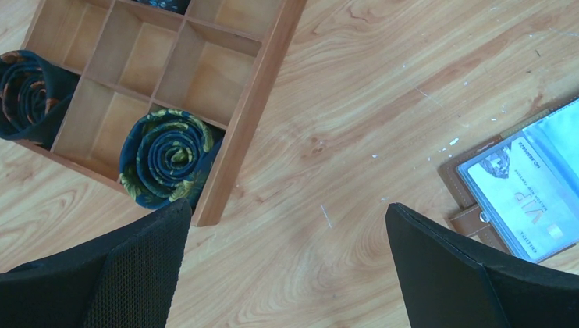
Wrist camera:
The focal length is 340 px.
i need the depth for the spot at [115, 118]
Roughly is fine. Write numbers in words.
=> Three hundred sixty-eight millimetres.
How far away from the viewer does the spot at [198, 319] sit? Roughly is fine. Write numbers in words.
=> Three hundred twenty-six millimetres.
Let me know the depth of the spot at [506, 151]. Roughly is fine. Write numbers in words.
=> Two hundred seventy-six millimetres.
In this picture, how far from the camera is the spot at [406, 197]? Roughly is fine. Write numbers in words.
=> Three hundred millimetres.
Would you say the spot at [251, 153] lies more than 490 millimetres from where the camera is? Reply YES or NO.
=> NO.
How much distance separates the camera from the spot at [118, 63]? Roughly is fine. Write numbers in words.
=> Three hundred sixty-four millimetres.
